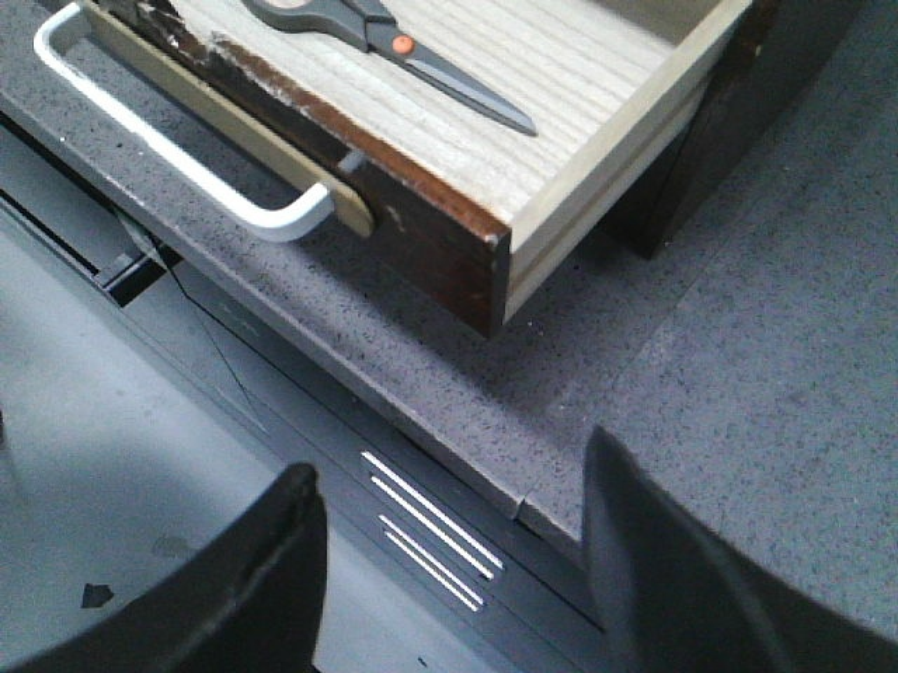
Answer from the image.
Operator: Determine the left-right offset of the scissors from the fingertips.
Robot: 4.5 centimetres to the left
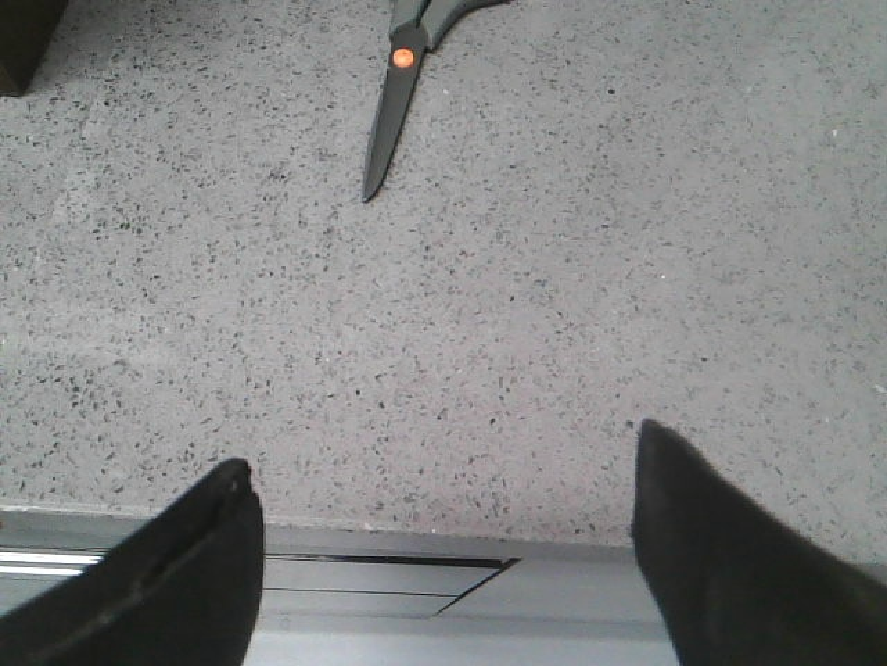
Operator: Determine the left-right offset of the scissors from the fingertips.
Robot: 1.9 centimetres to the left
